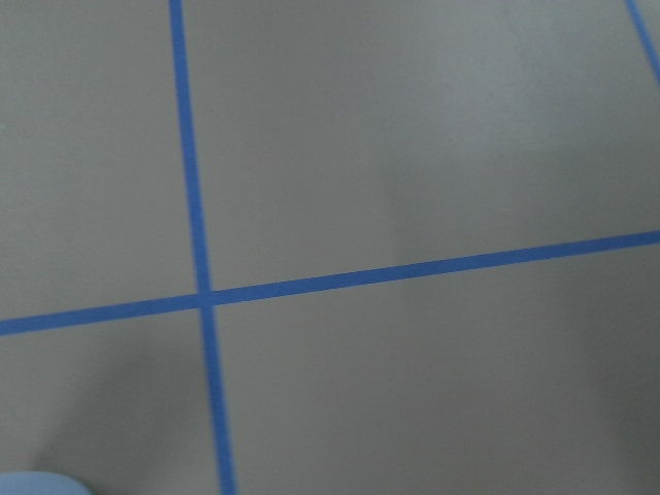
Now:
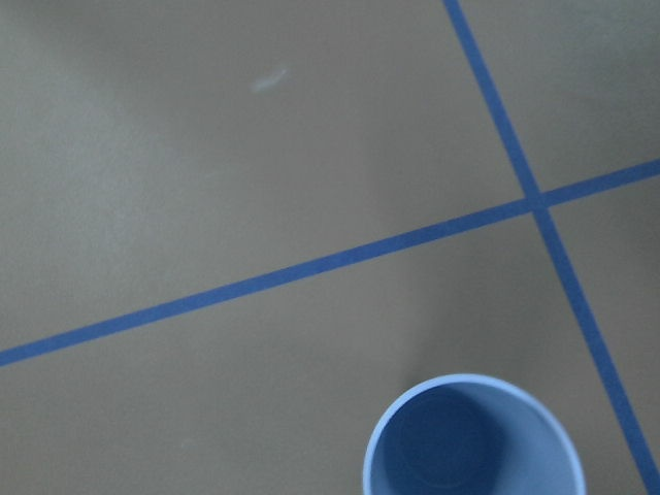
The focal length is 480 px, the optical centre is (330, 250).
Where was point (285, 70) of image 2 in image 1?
[3, 128]
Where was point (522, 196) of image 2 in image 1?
[194, 291]
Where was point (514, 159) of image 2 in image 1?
[193, 256]
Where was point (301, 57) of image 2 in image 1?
[23, 118]
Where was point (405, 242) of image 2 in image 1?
[69, 320]
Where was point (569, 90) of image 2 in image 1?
[261, 201]
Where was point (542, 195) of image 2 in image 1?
[213, 293]
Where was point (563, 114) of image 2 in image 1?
[249, 223]
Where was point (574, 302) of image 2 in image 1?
[209, 401]
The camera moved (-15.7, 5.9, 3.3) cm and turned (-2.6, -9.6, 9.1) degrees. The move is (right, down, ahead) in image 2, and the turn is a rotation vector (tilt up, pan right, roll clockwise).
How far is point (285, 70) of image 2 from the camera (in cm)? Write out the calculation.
In image 1: (3, 128)
Lens distortion: small
Corrected for the turn = (3, 128) rotated by (2.6, 9.6, -9.1) degrees = (92, 160)
Shift in x = 92 − 285 = -193 px
Pixels from centre = 92 − 330 = -238 px
Depth = (focal length × move right − pixels from centre × move ahead) / shift = (480 × (-15.7) − (-238) × 3.3) / (-193) = (-7536 − (-785.4)) / (-193) = -6750.6 / (-193) = 35.0 cm
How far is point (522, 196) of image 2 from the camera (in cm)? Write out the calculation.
In image 1: (194, 291)
Lens distortion: small
Corrected for the turn = (194, 291) rotated by (2.6, 9.6, -9.1) degrees = (284, 282)
Shift in x = 284 − 522 = -238 px
Pixels from centre = 284 − 330 = -46 px
Depth = (focal length × move right − pixels from centre × move ahead) / shift = (480 × (-15.7) − (-46) × 3.3) / (-238) = (-7536 − (-151.8)) / (-238) = -7384.2 / (-238) = 31.0 cm
